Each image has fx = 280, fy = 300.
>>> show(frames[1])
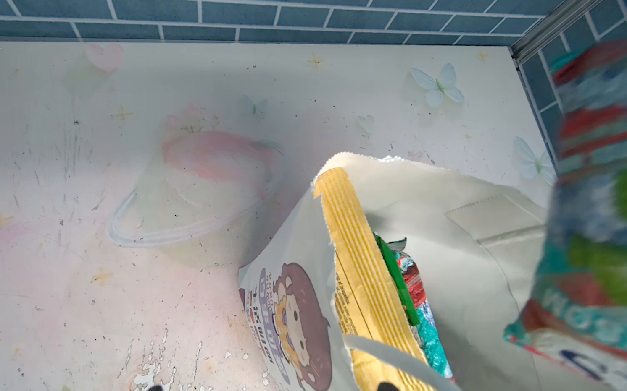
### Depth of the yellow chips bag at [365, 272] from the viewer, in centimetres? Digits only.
14.5

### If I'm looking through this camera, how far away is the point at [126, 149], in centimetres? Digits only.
37.7

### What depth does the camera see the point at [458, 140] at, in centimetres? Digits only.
59.7

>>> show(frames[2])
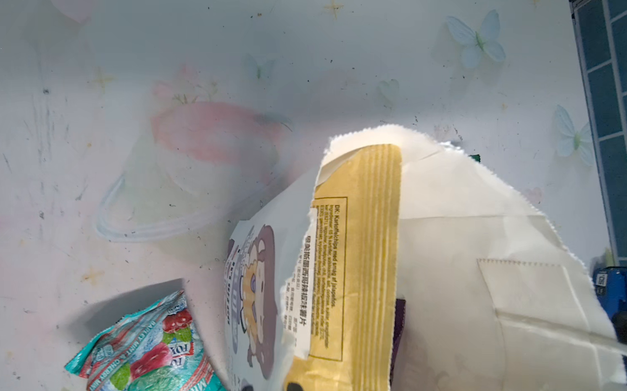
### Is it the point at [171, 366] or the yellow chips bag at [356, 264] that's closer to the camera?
yellow chips bag at [356, 264]

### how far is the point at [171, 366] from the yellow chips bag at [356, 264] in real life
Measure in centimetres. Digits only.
26.3

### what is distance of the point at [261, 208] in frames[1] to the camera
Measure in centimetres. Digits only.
41.6

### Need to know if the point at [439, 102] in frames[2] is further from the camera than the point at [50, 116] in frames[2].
yep

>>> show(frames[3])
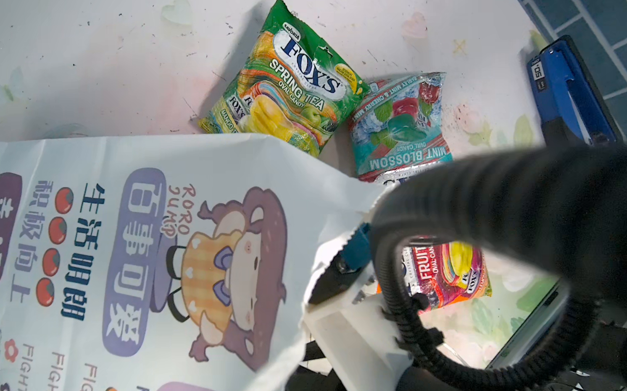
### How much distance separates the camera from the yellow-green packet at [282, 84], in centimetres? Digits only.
30.6

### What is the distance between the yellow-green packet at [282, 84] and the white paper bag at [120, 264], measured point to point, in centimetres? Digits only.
23.5

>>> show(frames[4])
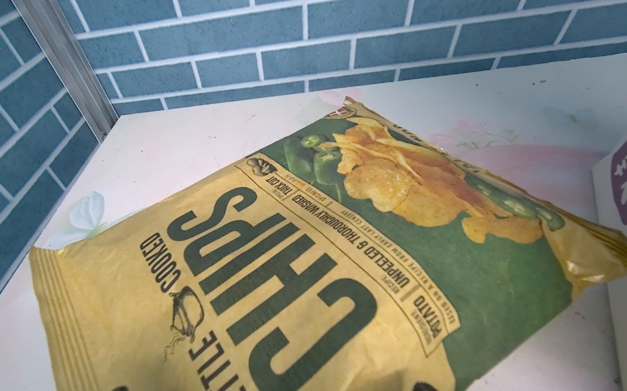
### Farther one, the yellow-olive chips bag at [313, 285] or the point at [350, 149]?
point at [350, 149]

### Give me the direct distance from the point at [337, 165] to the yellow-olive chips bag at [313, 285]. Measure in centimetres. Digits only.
8.8

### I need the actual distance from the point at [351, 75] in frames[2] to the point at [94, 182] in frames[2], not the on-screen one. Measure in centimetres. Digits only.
37.1

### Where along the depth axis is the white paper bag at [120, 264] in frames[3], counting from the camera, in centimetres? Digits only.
12.4

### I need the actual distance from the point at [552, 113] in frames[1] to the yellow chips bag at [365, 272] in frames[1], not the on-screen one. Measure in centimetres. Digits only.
77.3

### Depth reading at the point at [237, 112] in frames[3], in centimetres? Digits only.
29.2

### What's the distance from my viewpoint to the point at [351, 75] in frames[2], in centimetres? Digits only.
45.0

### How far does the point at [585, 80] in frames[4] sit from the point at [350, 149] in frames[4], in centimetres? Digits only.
36.1

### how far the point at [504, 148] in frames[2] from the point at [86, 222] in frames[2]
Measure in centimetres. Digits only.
62.6

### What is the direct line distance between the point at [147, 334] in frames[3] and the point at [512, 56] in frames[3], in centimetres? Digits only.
54.7

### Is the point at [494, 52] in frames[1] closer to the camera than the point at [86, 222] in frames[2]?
nope

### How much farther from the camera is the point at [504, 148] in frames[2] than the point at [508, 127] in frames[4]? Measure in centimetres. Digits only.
20.2

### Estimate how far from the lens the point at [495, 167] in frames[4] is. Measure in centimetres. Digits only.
28.3

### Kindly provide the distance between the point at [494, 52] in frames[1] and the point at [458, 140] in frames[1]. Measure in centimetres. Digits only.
24.6

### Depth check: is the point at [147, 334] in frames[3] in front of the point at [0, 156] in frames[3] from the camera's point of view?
yep

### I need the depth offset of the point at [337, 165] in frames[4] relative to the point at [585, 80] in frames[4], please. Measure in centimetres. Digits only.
-21.3

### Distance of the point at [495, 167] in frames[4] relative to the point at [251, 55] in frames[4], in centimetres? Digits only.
31.1

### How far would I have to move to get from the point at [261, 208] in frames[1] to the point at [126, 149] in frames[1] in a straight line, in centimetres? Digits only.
20.7

